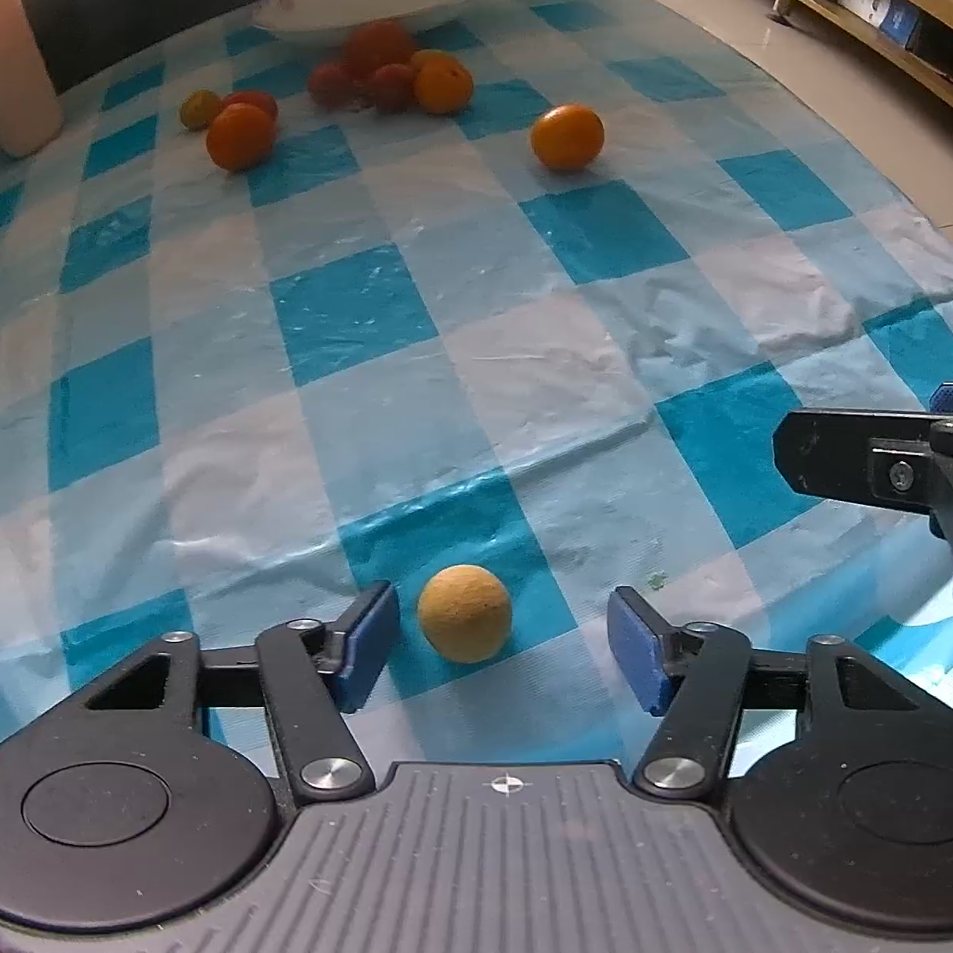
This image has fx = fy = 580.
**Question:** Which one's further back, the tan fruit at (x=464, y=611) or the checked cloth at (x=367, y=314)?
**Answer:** The checked cloth, by depth.

